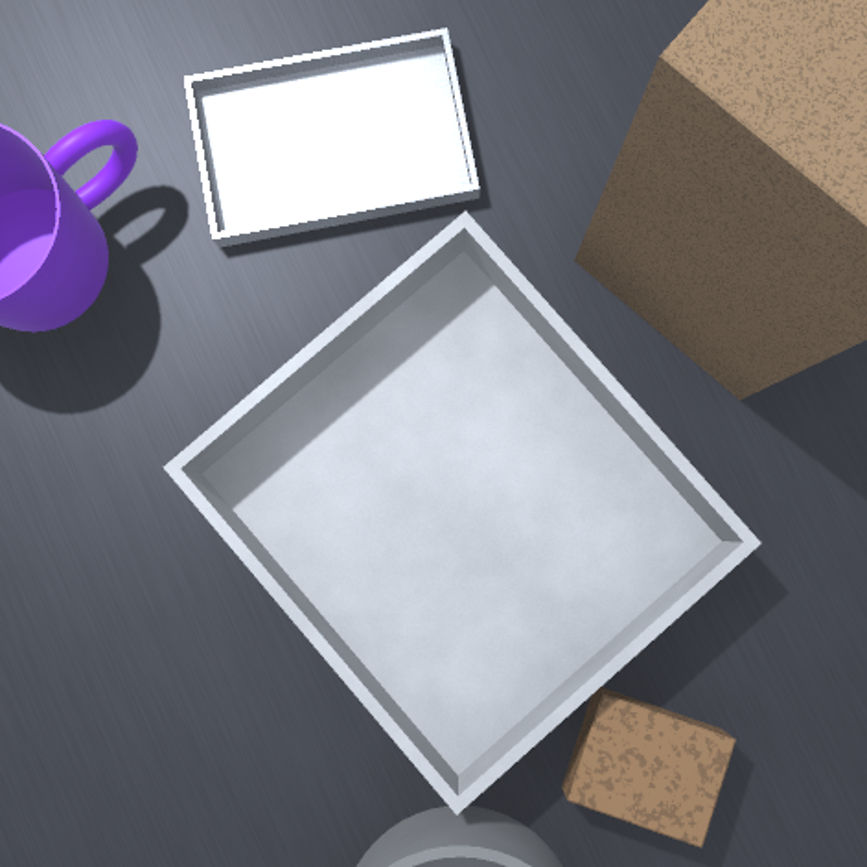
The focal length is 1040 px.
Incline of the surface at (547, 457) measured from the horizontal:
0 deg
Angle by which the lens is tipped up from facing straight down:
6 deg
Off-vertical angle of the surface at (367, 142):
90 deg
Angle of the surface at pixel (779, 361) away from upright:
0 deg
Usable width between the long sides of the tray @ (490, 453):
0.15 m
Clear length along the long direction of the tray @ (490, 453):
0.17 m
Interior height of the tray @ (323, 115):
0.01 m
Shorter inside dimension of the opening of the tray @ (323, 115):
0.07 m
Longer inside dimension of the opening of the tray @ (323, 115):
0.11 m
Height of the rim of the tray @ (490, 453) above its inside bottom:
0.03 m
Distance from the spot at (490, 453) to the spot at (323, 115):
0.17 m
